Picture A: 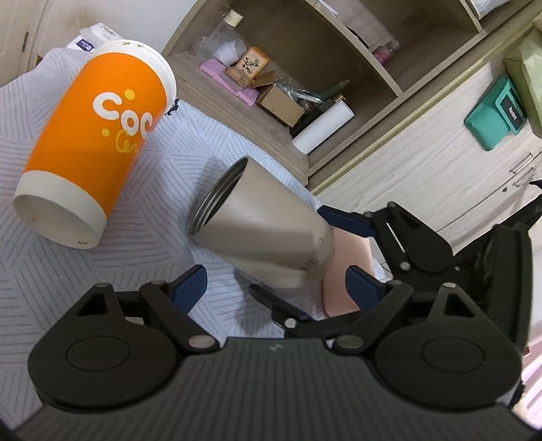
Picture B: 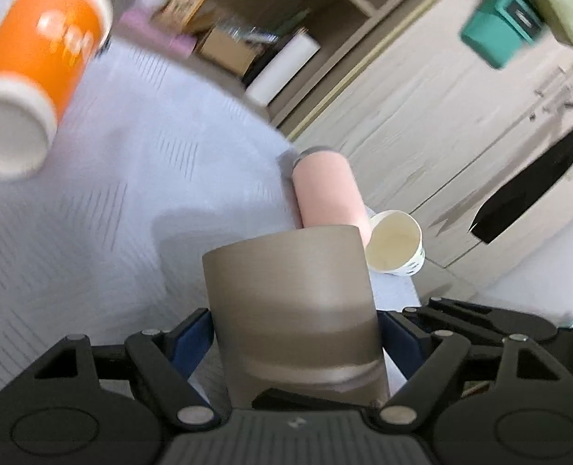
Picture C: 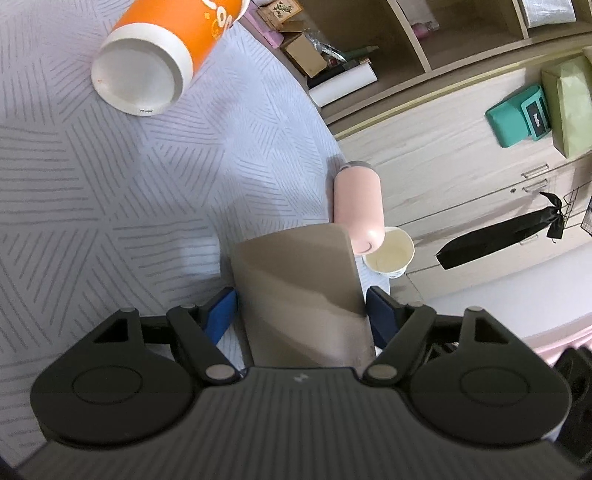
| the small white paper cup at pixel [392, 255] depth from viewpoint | 37 centimetres |
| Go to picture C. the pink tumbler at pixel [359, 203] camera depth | 31 centimetres |
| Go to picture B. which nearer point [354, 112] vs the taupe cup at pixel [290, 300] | The taupe cup at pixel [290, 300] |
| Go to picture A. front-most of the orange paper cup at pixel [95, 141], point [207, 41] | The orange paper cup at pixel [95, 141] |
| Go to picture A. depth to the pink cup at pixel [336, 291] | 25 centimetres |
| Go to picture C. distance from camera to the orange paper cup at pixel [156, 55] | 10 centimetres |
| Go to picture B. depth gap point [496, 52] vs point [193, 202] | 27 centimetres |
